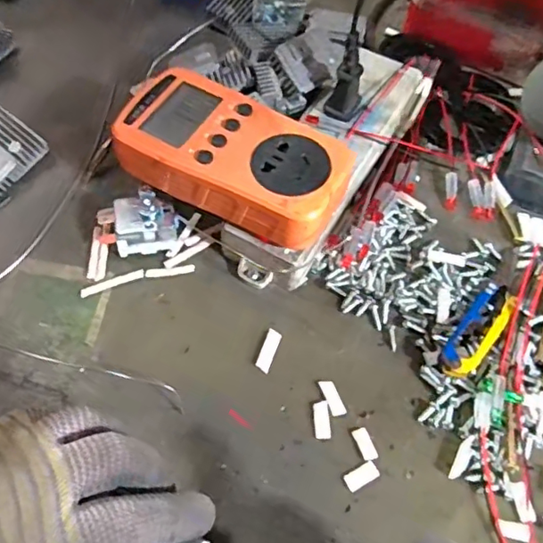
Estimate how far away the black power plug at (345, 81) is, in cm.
33.6
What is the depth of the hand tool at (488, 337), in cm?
31.0
